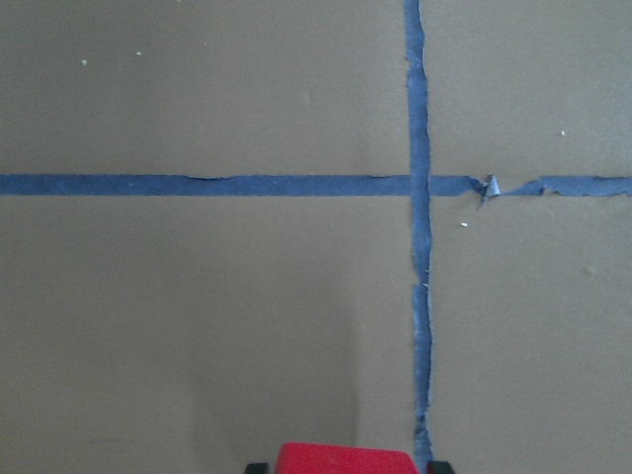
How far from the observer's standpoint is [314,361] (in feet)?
0.677

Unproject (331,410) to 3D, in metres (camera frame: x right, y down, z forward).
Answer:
(0.007, 0.076, 0.204)

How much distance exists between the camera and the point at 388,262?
21.3cm

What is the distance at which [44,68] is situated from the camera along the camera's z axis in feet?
0.708

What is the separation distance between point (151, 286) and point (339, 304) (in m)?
0.085

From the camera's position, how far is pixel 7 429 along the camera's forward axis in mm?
197

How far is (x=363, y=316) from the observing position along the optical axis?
0.210 meters

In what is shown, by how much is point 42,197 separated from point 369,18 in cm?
17.7

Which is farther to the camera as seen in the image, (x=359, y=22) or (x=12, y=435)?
(x=359, y=22)

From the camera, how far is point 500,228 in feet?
0.714

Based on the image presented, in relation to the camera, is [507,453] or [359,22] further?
[359,22]

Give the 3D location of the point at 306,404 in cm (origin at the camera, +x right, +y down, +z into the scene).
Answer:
(-0.4, 7.3, 20.4)

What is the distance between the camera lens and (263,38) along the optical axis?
0.730 feet

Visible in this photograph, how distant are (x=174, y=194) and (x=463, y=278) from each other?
0.459 ft

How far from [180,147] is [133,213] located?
3.7 cm

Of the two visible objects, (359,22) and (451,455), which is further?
(359,22)

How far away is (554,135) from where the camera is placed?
224mm

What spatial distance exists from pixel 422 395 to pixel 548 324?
0.223 ft

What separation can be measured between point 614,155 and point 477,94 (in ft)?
0.242

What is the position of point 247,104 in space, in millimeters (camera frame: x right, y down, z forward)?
(-33, -64, 218)

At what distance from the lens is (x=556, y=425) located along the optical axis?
0.208 metres
